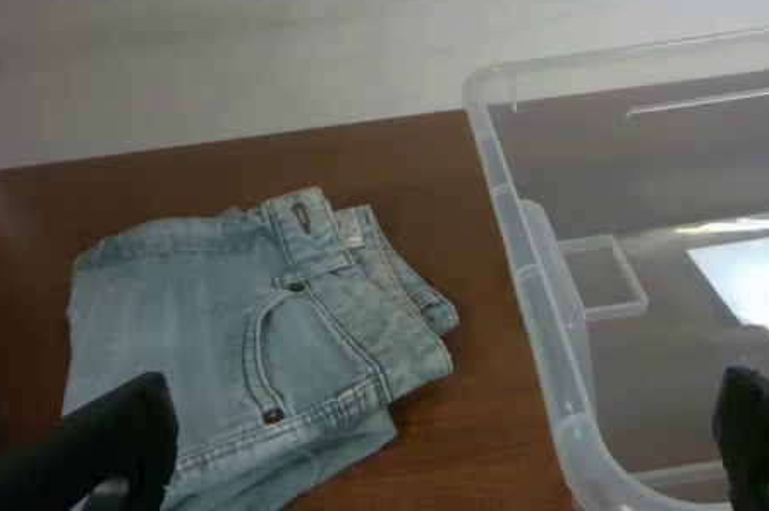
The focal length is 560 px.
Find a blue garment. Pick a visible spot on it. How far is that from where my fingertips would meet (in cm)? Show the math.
Where the fingertips would meet: pixel (444, 401), depth ≈ 9.5 cm
Blue garment: pixel (232, 302), depth ≈ 34.2 cm
Ahead = object depth - fingertip depth = 34.2 - 9.5 = 24.7 cm
Right of the fingertips ≈ -13.3 cm
Down from the fingertips ≈ 2.7 cm
Total distance = √(ahead² + right² + down²) = √(24.7² + (-13.3)² + 2.7²) = 28.2 cm
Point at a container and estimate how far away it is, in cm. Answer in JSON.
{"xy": [744, 175], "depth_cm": 38.1}
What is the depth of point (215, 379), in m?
0.294
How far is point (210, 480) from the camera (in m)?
0.235
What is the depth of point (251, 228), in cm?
39.2
